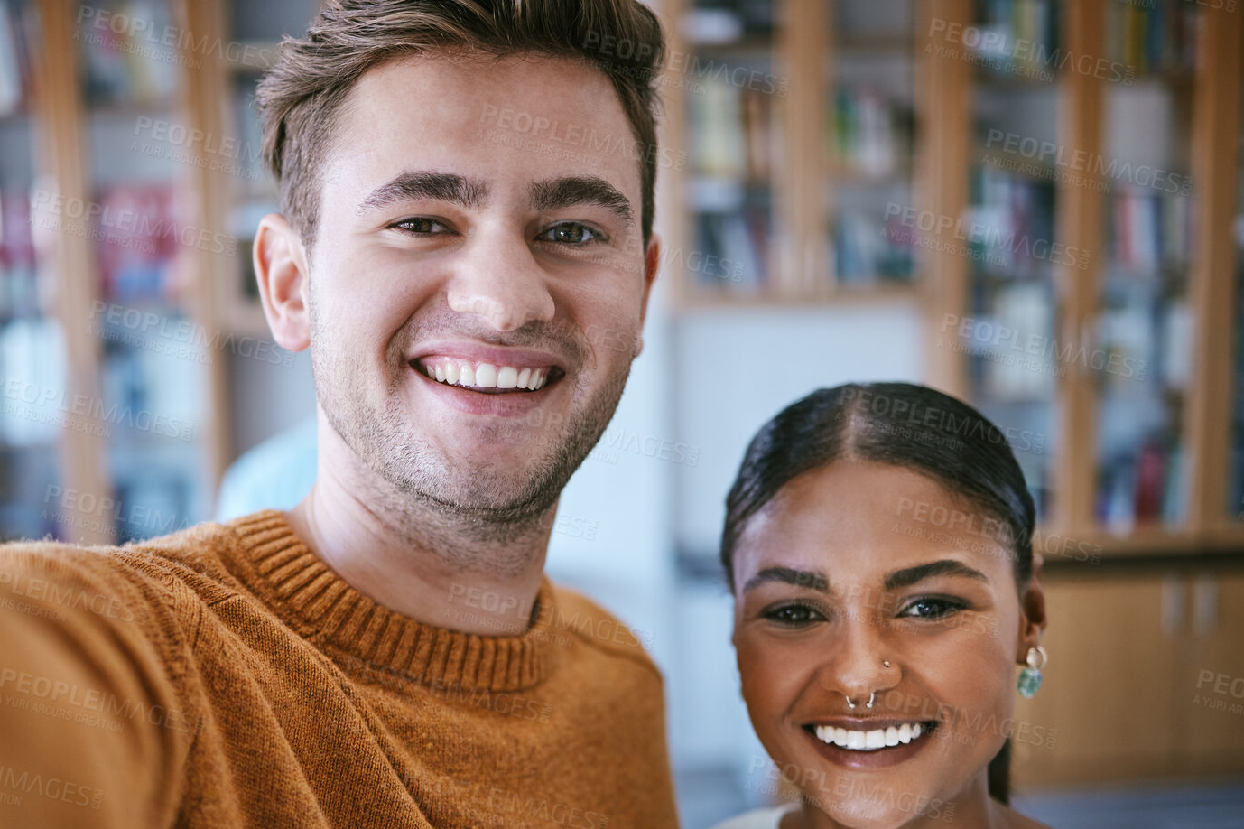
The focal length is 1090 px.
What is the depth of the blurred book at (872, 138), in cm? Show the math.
Opposite edges: (870, 88), (870, 179)
Physical size ≈ 32.8 cm
Apparent size = 179 - 88 = 91 px
Depth = focal length · physical size / apparent size = 1090 · 32.8 / 91 = 392.9 cm
